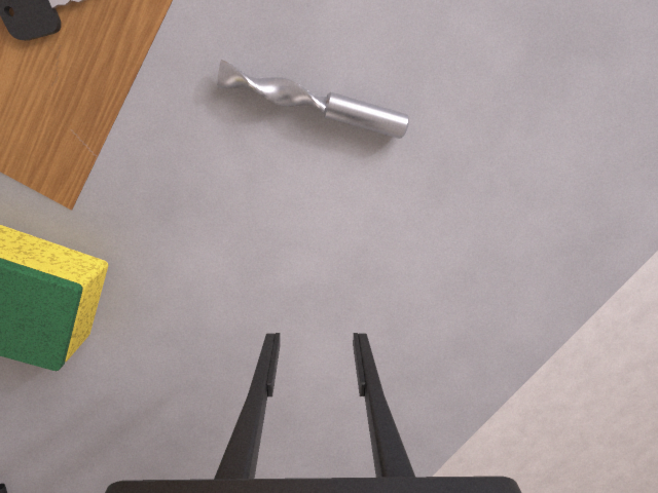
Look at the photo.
[request] Please give distance of pixel (x=150, y=331) from the sponge at pixel (x=45, y=299). Measure in cm. Answer in a sentence.
[reply] The estimated distance from the sponge at pixel (x=45, y=299) to pixel (x=150, y=331) is 6.3 cm.
[request] Which one is less deep in the scene, pixel (x=474, y=251) or the sponge at pixel (x=45, y=299)? Answer in a sentence.
[reply] In the depth comparison of pixel (x=474, y=251) and the sponge at pixel (x=45, y=299), the closer one is the sponge at pixel (x=45, y=299).
[request] In this picture, how far from the camera is the key at pixel (x=32, y=17)? Measure in cm. Answer in a sentence.
[reply] From the lens, the key at pixel (x=32, y=17) is about 16.5 cm away.
